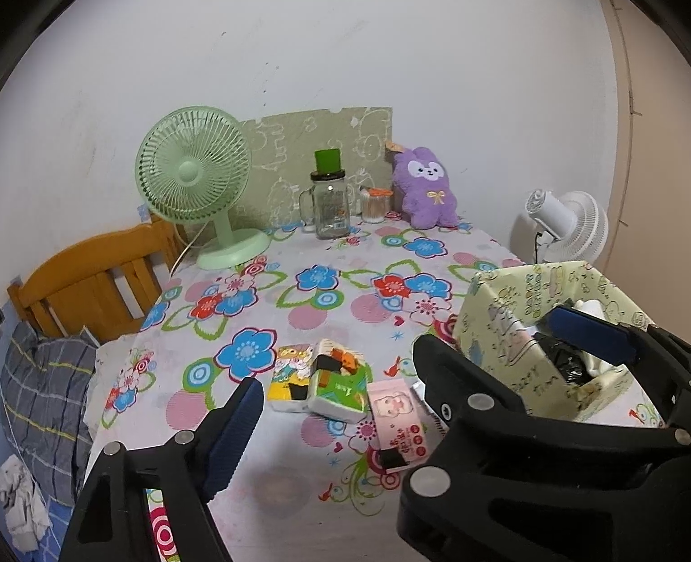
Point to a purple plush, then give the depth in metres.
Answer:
(424, 190), 0.581 metres

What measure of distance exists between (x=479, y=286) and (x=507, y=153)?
2.320 feet

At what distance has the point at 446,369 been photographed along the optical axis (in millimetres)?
83

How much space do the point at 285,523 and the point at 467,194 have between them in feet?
2.750

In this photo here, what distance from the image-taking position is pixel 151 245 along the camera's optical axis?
0.592 meters

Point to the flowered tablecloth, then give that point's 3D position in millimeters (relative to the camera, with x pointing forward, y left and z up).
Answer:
(268,480), at (182, 66, -164)

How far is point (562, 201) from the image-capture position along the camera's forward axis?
0.670 metres

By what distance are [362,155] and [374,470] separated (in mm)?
650

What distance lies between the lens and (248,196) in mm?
636

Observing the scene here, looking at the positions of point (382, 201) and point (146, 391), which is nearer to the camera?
point (146, 391)

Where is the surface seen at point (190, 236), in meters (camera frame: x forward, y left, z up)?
(0.648, 0.408, 0.126)

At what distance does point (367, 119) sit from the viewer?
595 mm

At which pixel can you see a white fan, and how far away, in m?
(566, 222), 0.608 m

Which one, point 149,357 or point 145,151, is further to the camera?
point 145,151

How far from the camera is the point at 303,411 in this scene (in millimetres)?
240

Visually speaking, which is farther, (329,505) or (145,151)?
(145,151)

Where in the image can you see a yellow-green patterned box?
[507,307]

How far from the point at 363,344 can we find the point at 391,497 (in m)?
0.177

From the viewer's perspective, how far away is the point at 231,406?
89 mm

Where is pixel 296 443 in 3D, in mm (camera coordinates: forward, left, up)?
(213, 45, -143)

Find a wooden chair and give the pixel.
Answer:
[92,280]

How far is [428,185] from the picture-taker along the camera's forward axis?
0.580 meters

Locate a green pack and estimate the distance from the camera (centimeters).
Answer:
[338,384], 22.4 centimeters
